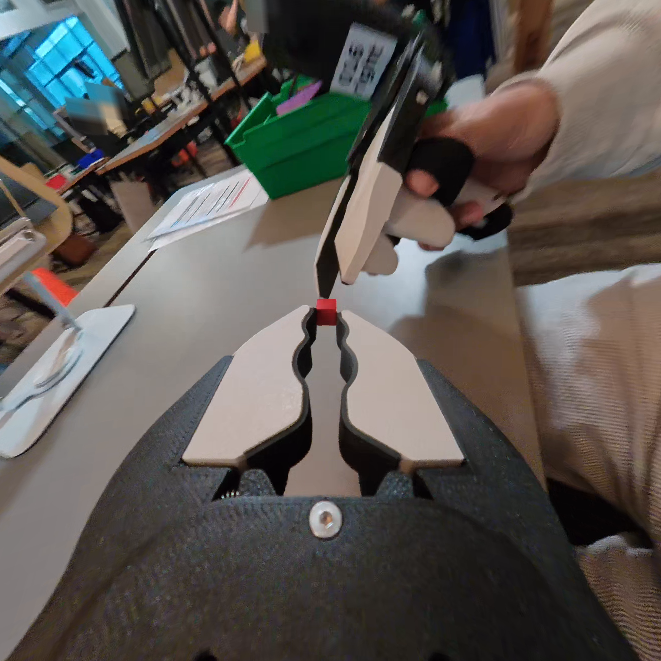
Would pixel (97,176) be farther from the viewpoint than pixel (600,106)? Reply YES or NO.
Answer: YES.
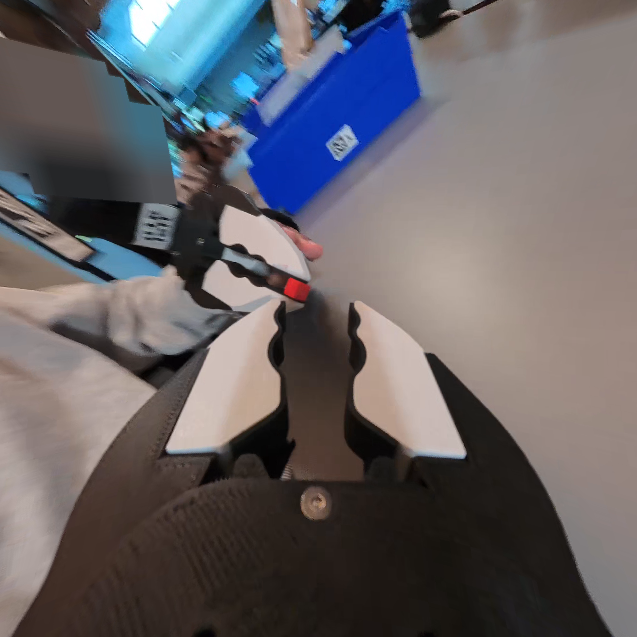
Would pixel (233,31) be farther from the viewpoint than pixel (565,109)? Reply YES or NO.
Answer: YES.
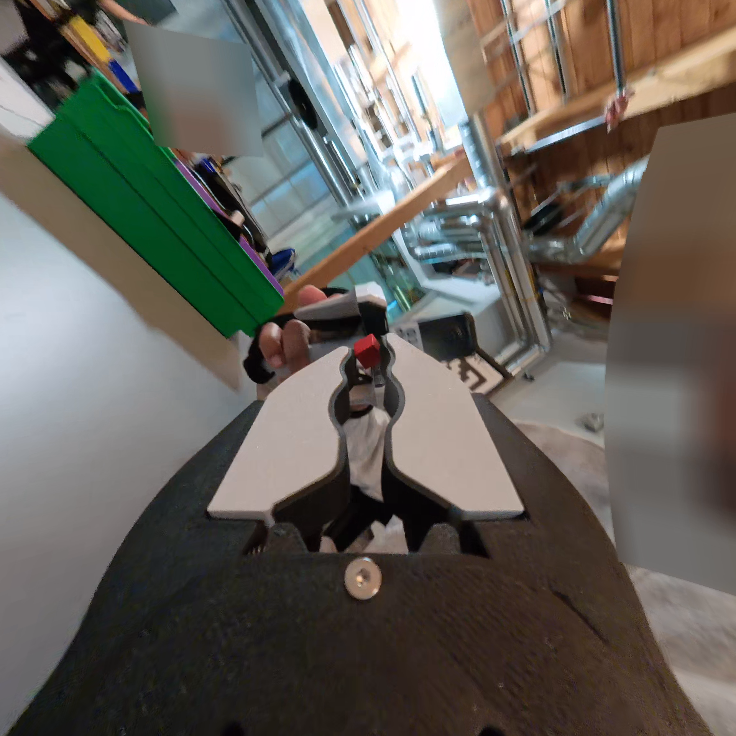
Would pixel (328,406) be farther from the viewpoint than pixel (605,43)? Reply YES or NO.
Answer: NO.
